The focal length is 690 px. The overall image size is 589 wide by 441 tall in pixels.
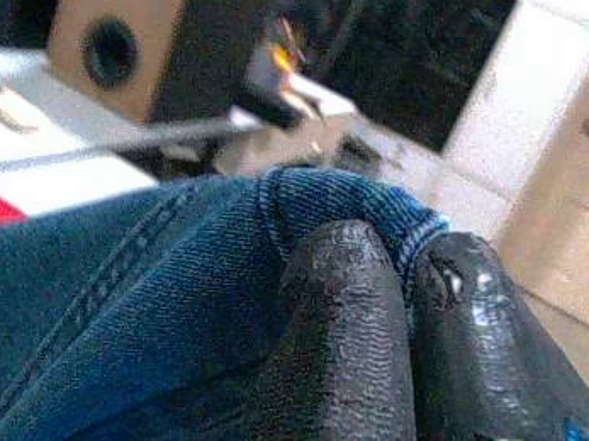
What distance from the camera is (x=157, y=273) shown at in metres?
0.115

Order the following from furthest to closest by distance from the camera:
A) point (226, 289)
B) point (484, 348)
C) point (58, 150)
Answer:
1. point (58, 150)
2. point (226, 289)
3. point (484, 348)

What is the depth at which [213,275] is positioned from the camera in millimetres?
111

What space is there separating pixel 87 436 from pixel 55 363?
15 millimetres

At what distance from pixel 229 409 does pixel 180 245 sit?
0.091ft

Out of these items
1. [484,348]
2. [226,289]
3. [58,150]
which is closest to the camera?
[484,348]

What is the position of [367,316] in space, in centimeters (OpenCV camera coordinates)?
(0.8, 1.0, 7.2)

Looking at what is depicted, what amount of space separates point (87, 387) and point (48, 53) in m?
1.130

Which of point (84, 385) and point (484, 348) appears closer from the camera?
point (484, 348)

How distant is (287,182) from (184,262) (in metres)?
0.021

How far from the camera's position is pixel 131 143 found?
3.323ft

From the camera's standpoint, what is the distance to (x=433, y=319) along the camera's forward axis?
7.5 cm

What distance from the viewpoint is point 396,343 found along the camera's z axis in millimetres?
70

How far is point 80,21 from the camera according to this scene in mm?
1093

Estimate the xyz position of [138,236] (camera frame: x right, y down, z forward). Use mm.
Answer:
(-28, 3, 127)

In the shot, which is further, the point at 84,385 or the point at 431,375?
the point at 84,385

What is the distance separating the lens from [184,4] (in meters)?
1.000

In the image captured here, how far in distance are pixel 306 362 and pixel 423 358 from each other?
0.014 m

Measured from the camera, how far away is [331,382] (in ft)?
0.210

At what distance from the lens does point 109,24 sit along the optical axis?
41.92 inches

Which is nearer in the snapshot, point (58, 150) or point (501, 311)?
point (501, 311)

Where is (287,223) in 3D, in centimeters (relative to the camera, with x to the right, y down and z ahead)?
(-0.1, 0.1, 10.8)
